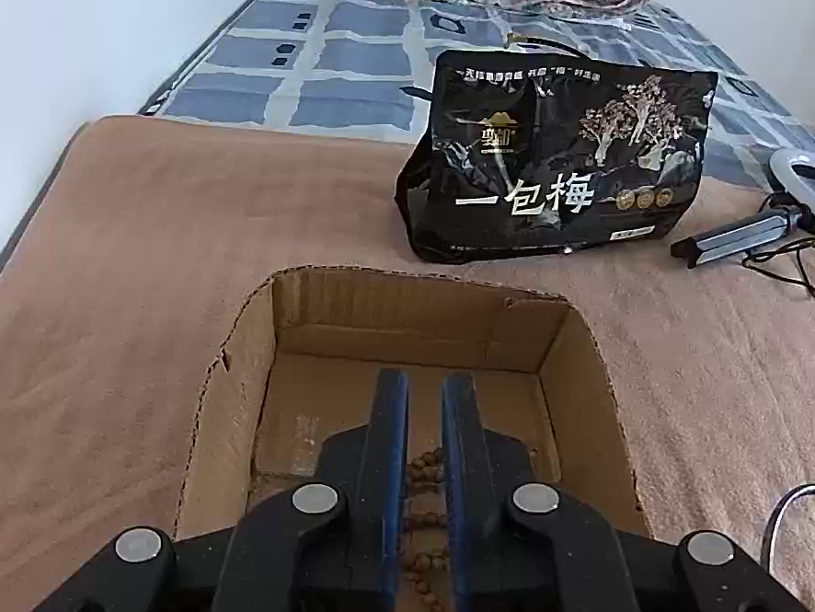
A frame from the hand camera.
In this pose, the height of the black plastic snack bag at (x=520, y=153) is 14.0 cm.
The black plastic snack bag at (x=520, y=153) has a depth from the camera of 36.9 cm.
